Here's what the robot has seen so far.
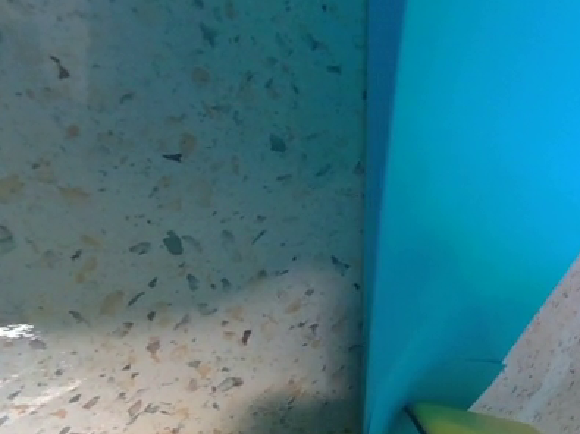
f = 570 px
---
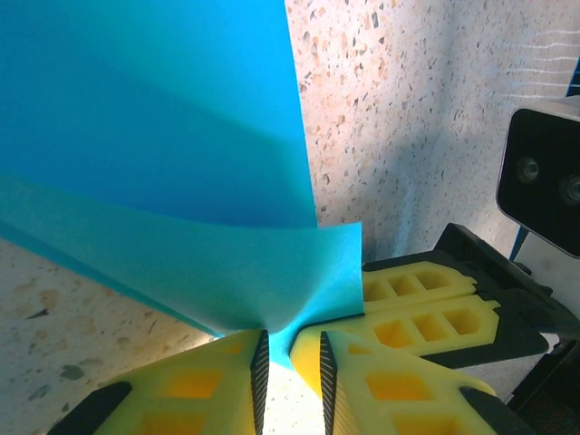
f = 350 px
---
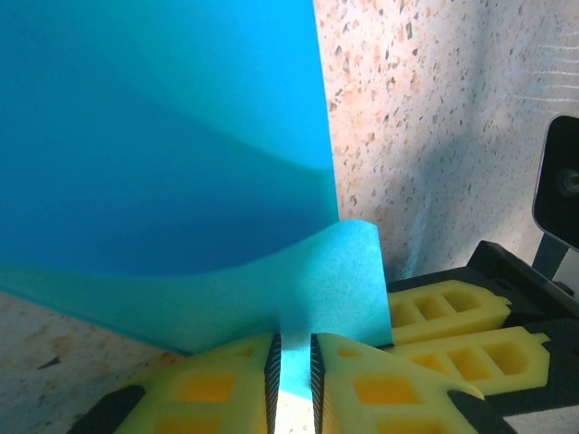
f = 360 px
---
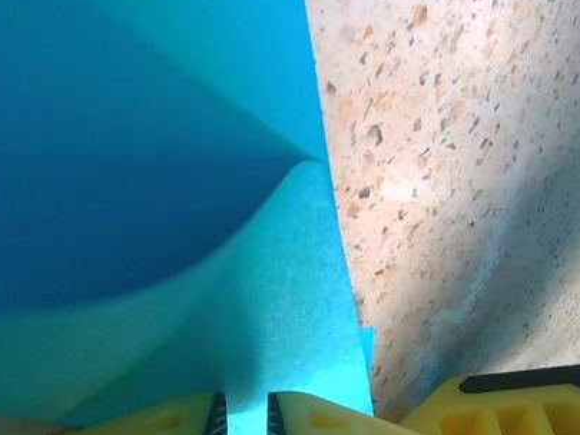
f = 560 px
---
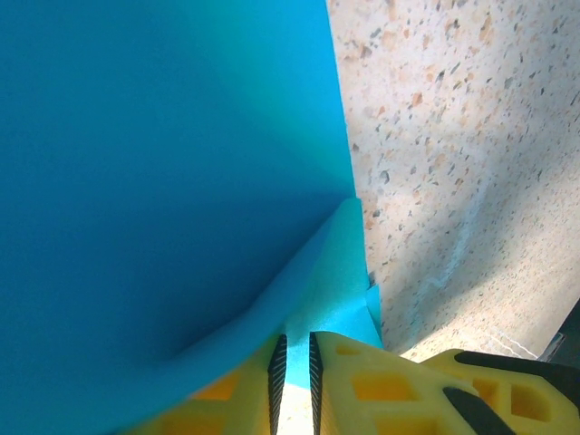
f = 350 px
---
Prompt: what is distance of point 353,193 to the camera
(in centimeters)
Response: approx. 8.2 cm

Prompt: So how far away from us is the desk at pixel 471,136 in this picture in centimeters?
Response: approx. 10.5 cm

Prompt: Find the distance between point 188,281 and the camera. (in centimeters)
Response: approx. 6.6 cm

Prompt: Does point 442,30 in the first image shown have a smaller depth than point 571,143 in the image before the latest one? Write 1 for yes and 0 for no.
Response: 1

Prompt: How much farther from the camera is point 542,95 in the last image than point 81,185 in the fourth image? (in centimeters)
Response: 6.2 cm

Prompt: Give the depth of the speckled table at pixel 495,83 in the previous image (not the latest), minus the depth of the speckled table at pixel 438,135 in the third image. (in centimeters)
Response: -2.8 cm

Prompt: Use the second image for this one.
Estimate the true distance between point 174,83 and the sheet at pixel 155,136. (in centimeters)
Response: approx. 1.1 cm

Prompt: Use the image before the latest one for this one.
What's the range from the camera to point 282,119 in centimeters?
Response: approx. 7.6 cm

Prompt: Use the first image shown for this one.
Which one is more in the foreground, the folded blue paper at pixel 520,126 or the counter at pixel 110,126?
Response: the counter

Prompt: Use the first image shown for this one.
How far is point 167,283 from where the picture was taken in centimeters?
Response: approx. 10.9 cm

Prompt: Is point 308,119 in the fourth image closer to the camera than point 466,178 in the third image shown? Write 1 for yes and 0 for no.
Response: 1

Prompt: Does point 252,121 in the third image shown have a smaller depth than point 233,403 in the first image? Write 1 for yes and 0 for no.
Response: 1

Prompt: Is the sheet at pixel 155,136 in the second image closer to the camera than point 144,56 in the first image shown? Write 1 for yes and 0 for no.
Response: 1

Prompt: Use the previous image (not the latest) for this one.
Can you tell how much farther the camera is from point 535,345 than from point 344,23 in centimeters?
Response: approx. 14.3 cm

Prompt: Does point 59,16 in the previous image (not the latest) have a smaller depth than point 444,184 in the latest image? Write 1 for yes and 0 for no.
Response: 1

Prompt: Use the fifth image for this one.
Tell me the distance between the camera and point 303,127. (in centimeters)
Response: approx. 6.5 cm

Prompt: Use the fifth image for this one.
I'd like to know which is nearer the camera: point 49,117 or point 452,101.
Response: point 49,117

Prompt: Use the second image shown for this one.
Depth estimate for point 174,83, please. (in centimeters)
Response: approx. 7.0 cm

